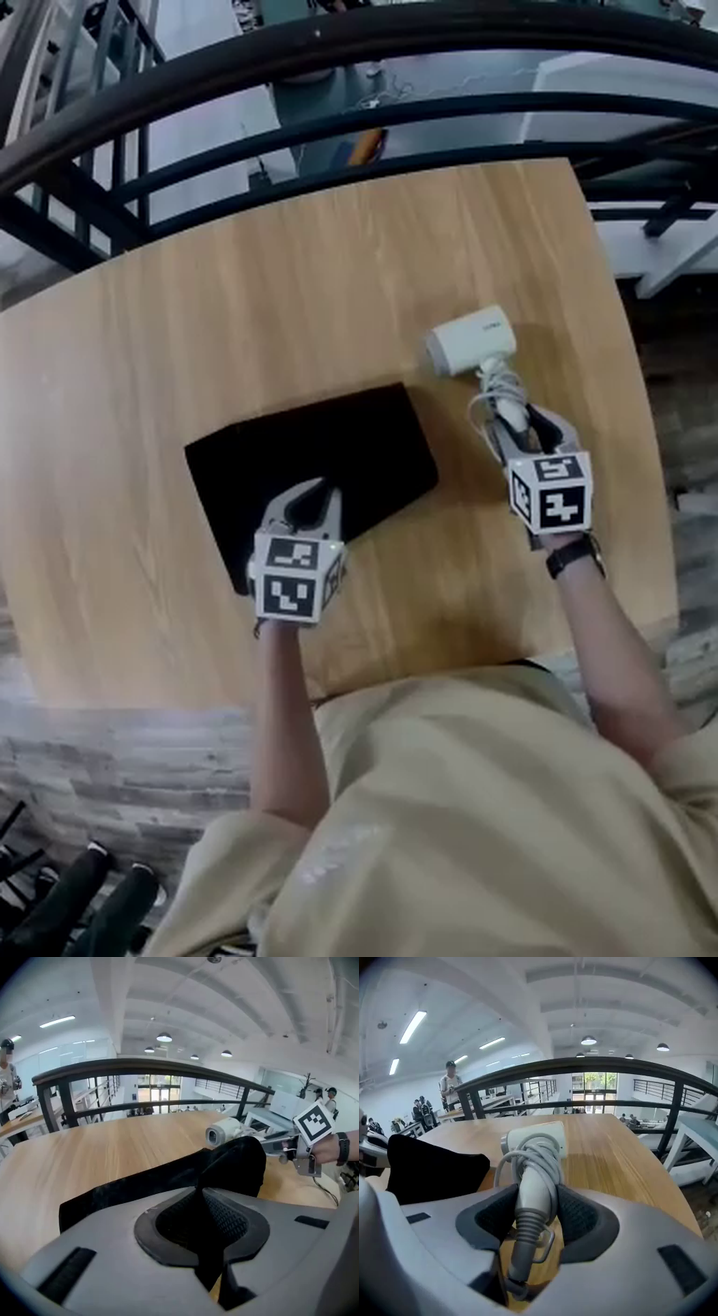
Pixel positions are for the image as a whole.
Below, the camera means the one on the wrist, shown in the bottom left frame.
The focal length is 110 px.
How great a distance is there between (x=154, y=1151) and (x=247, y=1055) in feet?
22.347

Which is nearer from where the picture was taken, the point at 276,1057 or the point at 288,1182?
the point at 288,1182

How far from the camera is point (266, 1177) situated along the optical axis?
0.218 metres

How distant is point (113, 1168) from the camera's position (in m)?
0.233

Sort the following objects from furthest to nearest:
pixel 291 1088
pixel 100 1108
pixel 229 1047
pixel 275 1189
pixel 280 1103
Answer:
pixel 229 1047 > pixel 291 1088 > pixel 280 1103 > pixel 100 1108 > pixel 275 1189

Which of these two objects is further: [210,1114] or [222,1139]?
[210,1114]

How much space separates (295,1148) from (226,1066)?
281.77 inches

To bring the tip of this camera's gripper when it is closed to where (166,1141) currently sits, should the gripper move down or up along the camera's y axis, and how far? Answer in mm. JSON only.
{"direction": "up", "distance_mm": 35}

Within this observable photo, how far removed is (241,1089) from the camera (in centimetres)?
510.6

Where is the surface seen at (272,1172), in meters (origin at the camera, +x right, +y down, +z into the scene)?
(0.269, 0.109, 0.230)

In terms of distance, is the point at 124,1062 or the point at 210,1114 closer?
the point at 124,1062

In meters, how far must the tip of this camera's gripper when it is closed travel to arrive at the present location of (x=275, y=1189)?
0.232

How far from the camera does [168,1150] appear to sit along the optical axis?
0.307 metres

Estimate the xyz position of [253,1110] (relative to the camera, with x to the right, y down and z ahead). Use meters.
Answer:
(0.791, -0.287, 0.947)

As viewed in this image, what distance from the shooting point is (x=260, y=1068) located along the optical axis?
163.98 inches

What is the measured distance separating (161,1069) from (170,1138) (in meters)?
0.399

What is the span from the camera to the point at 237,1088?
209.63 inches

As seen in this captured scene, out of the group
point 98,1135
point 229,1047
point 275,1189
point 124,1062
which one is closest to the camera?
point 275,1189

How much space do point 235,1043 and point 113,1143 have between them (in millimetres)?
7339

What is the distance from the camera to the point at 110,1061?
0.397 metres

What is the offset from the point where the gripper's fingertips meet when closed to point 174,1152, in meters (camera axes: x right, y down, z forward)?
(-0.041, -0.006, 0.189)

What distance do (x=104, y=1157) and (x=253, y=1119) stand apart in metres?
1.193

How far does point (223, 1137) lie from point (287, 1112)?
3.590ft

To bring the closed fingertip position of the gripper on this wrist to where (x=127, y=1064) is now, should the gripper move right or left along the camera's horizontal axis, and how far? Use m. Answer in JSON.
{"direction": "left", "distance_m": 0.284}

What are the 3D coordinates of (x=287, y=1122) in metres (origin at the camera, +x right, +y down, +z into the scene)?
(1.026, -0.140, 0.709)

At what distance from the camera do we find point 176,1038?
15.172 ft

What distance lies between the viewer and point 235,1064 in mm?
4828
